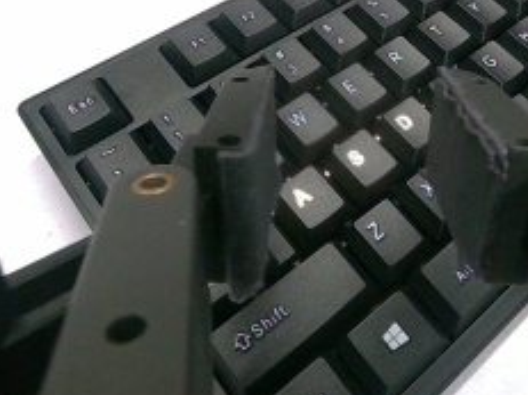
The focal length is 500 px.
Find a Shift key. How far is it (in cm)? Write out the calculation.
Location: (268, 341)
Edge pixels: (221, 379), (355, 272)
Size in pixels = √((355 − 221)² + (379 − 272)²) = 171 px
True size ≈ 3.8 cm
Distance from the camera = focal length × true size ÷ size in pixels = 500 × 3.8 ÷ 171 = 11.1 cm
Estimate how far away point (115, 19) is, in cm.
17.8
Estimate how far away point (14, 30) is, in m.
0.171
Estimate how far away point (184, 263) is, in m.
0.060
